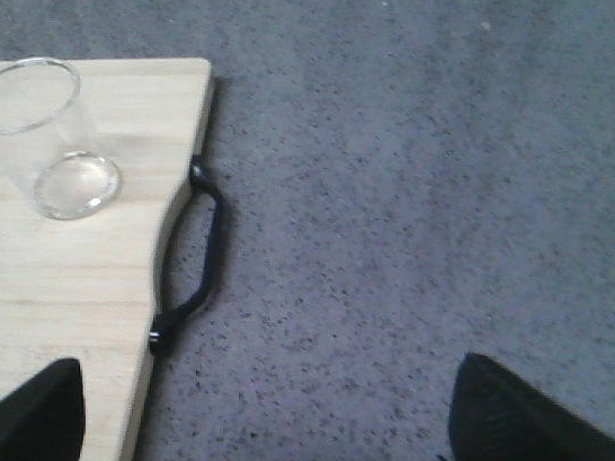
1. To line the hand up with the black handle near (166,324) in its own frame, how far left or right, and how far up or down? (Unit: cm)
4.6 left, 4.2 down
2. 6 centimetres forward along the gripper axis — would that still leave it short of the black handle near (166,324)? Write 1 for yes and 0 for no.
1
